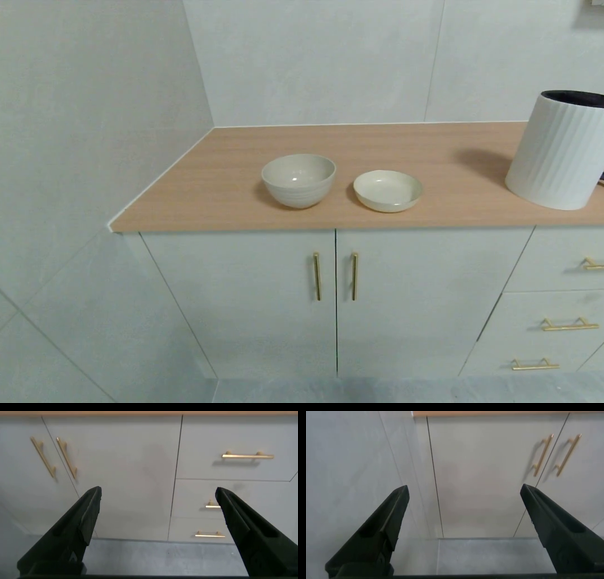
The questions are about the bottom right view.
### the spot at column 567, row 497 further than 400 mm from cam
yes

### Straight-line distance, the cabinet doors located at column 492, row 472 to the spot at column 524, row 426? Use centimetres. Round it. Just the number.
16

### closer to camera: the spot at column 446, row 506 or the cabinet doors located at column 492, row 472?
cabinet doors located at column 492, row 472

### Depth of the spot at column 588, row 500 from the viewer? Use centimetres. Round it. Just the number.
61

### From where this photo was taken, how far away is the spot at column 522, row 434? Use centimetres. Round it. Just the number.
42

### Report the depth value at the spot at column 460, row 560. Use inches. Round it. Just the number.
32

